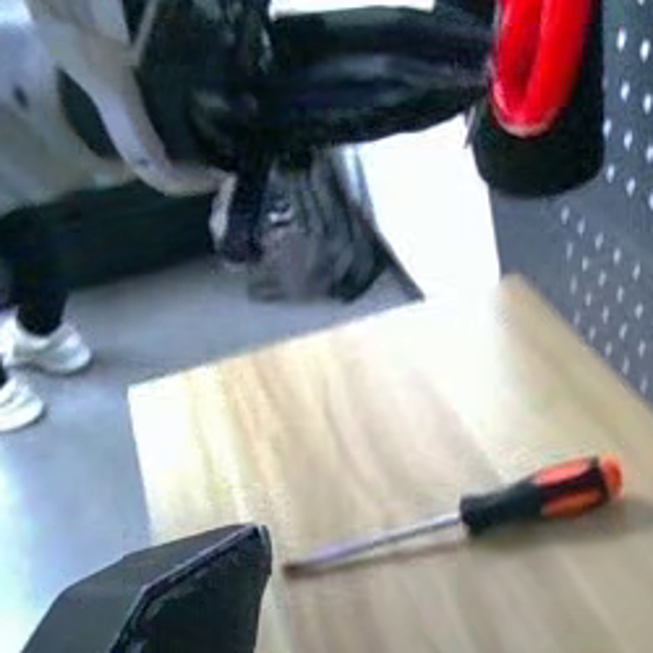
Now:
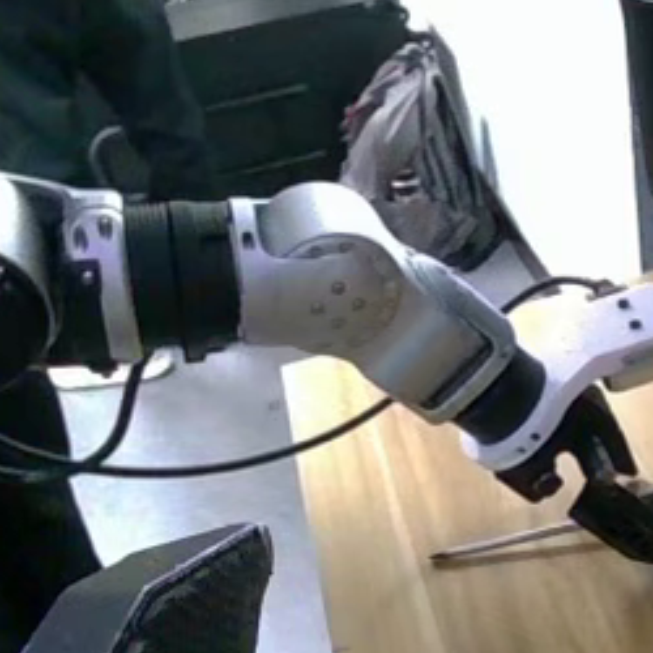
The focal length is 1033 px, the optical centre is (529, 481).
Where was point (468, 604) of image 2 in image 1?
[321, 613]
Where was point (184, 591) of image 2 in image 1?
on the gripper
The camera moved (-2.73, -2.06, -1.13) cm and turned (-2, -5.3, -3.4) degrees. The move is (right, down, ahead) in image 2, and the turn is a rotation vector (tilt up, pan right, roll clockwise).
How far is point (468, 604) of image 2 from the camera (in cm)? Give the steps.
Same point in image 1: (321, 613)
Lens distortion: small
Without the rotation = (321, 613) rotated by (2, 5.3, 3.4) degrees = (413, 565)
Disparity in x = 413 - 468 = -55 px
Pixels from centre = 413 - 529 = -116 px
Depth = (focal length * move right - pixels from centre * move ahead) / disparity = (1033 * (-2.73) - (-116) * (-1.13)) / (-55) = (-2820.09 - 131.08) / (-55) = -2951.17 / (-55) = 53.7 cm
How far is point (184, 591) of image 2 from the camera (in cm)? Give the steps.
Same point in image 1: it moves with the camera, so can't triangulate
Depth by eye ≈ 8.1 cm
